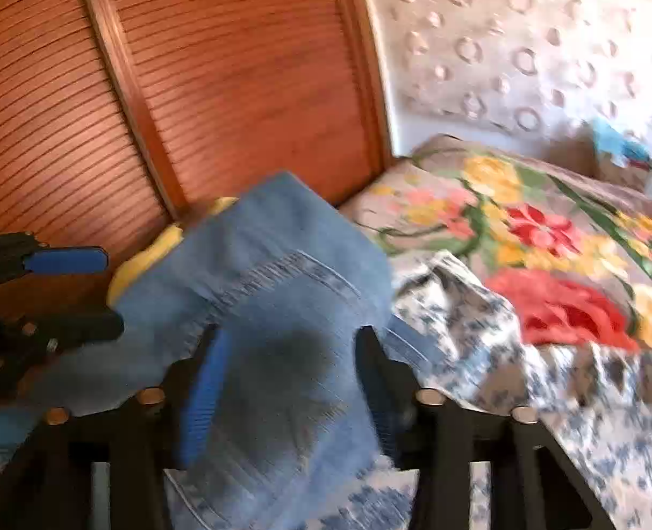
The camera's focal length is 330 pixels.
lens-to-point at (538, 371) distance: 442 mm
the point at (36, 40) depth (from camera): 293 mm
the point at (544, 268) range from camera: 654 mm
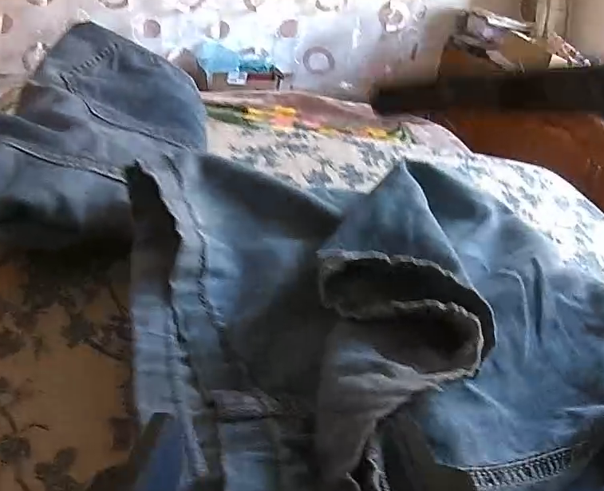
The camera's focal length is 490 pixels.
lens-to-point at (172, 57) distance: 1942 mm
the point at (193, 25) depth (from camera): 1900 mm
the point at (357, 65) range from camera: 2157 mm
